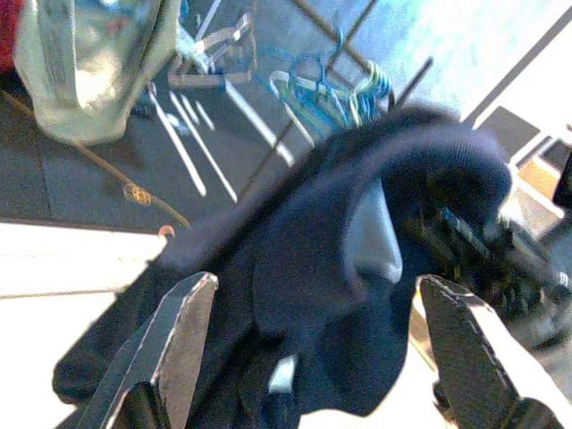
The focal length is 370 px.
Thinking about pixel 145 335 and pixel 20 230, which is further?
pixel 20 230

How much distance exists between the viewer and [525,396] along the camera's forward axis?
0.198 feet

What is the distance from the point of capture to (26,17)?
1.225 feet

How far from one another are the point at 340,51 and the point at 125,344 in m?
0.74

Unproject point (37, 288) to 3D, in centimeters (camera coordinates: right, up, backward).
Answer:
(-60.4, -17.4, -85.4)

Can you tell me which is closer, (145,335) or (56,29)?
(145,335)

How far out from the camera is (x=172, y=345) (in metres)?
0.07

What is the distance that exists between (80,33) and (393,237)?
47.3cm

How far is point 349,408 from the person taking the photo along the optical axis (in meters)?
0.22

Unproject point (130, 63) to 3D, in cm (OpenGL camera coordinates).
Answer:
(-23.1, 21.9, -51.7)

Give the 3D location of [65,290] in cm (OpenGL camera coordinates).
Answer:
(-56.0, -18.6, -89.0)

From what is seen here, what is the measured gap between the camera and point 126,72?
0.52m

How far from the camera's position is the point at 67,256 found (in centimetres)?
95.8

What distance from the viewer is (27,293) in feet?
2.73

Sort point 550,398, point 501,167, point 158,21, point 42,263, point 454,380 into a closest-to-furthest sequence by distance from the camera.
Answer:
1. point 550,398
2. point 454,380
3. point 501,167
4. point 158,21
5. point 42,263

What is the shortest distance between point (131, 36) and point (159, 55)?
0.170 ft

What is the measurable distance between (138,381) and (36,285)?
3.250 ft

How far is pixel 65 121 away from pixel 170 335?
1.816 feet

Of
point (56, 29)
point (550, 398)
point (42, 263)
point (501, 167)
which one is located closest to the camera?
point (550, 398)

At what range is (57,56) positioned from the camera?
404 millimetres

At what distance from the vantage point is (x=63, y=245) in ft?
3.22

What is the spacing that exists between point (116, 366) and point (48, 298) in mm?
968

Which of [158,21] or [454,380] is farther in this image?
[158,21]
